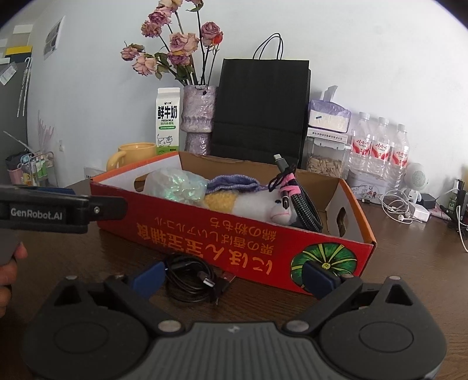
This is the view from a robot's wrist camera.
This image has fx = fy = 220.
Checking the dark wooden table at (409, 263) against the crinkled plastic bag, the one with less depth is the crinkled plastic bag.
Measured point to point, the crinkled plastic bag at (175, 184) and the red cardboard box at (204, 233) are 58 millimetres apart.
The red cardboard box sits 199 millimetres from the camera.
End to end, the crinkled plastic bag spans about 66 millimetres.
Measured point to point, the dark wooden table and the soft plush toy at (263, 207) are 251 millimetres apart.
